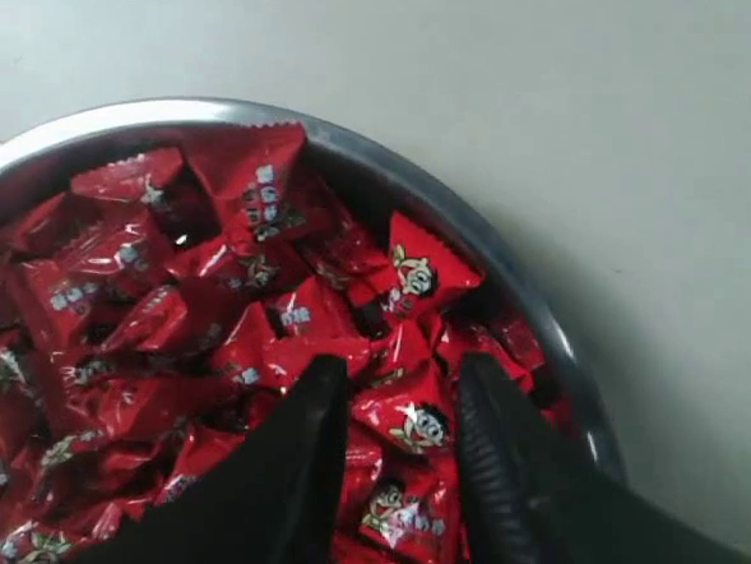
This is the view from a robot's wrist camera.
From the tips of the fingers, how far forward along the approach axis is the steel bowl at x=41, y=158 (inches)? about 2.9 in
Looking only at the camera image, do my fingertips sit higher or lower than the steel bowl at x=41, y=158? lower
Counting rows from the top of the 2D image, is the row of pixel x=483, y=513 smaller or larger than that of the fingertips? larger
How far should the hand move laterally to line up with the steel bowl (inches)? 3.9 in left
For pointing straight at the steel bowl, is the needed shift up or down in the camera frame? up
